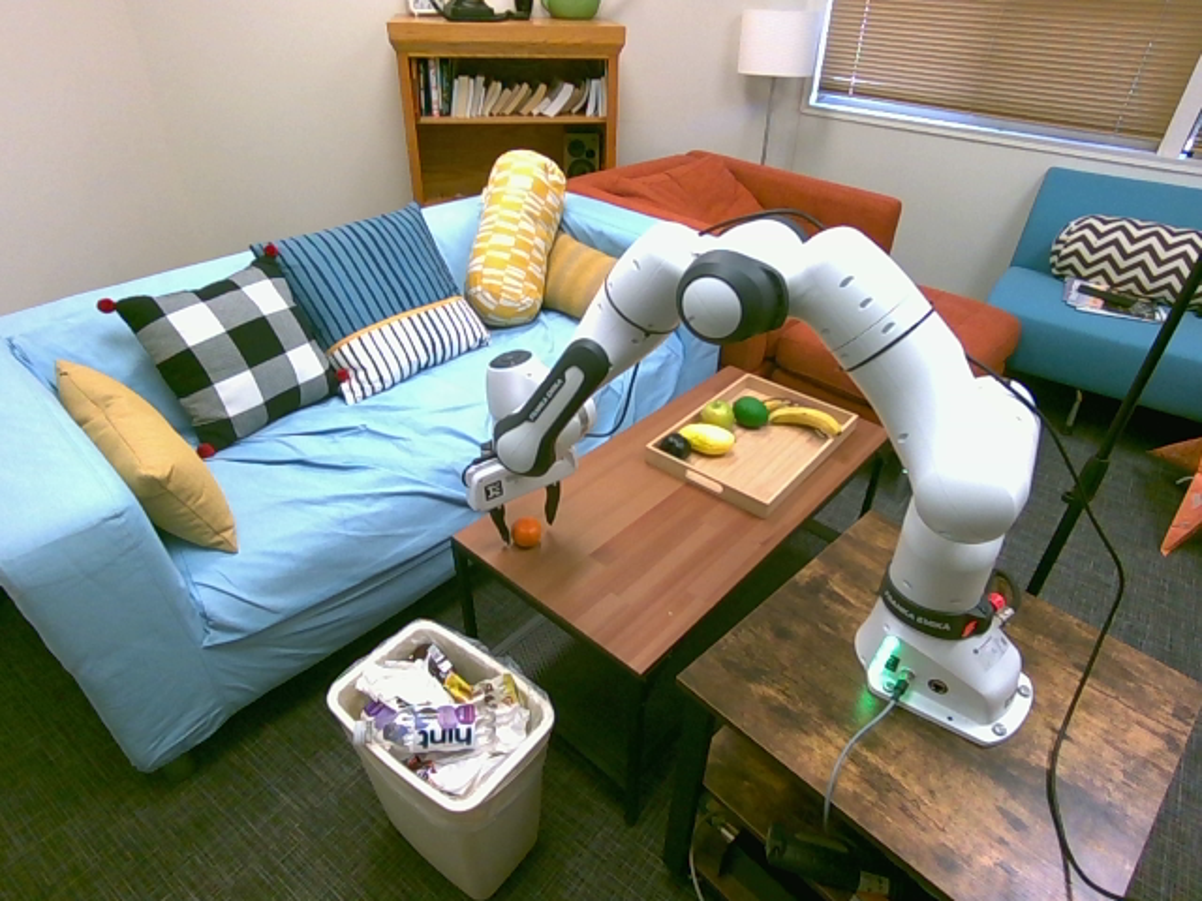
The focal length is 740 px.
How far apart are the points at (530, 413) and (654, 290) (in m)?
0.247
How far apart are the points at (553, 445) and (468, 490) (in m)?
0.245
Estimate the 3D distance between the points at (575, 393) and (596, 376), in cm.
4.0
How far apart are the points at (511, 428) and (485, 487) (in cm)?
19.7
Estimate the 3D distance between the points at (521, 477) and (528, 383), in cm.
18.9
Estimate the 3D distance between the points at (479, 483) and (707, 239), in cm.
53.8
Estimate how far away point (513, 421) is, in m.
1.041
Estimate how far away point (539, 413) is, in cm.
101.2
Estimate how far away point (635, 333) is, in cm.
94.1
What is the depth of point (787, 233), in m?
0.853
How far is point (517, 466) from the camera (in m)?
1.062
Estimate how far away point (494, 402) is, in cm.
114.3
